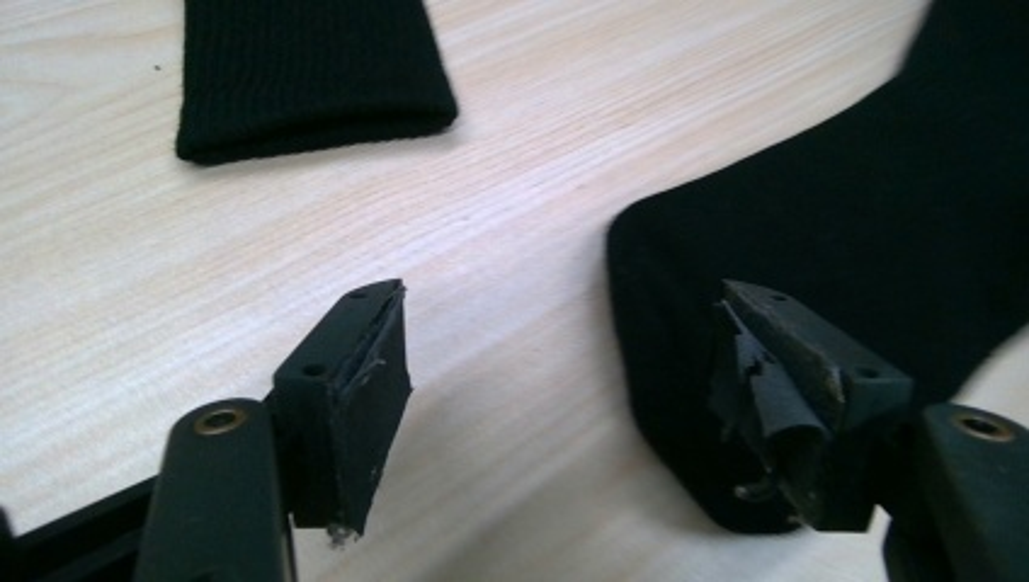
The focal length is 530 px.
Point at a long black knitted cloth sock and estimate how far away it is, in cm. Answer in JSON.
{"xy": [867, 219], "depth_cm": 15.2}
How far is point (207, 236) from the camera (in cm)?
13.2
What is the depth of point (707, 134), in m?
0.16
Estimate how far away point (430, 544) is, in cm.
10.5
